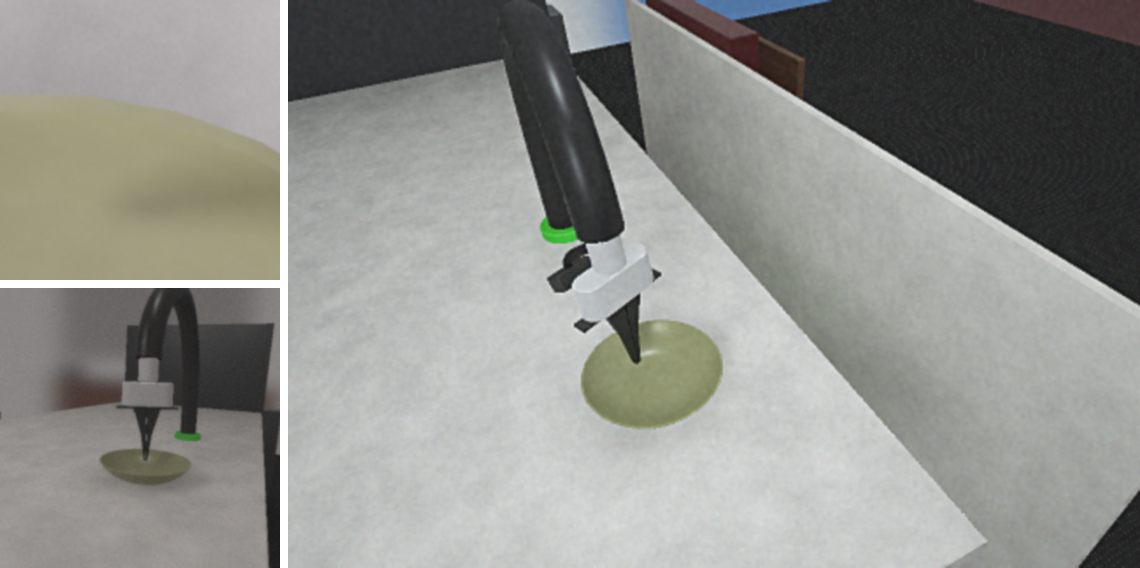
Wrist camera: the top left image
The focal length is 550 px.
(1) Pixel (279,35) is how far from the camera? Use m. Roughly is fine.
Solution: Depth: 0.13 m.
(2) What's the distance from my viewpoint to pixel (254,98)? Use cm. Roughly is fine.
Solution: Pixel (254,98) sits about 14 cm away.
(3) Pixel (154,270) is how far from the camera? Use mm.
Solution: It's roughly 152 mm from the lens.
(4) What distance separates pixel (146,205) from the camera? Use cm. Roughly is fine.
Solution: Roughly 14 cm from the viewpoint.
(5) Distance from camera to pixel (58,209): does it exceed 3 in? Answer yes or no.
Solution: yes
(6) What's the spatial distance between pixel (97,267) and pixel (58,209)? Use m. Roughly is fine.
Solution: Around 0.02 m, point to point.
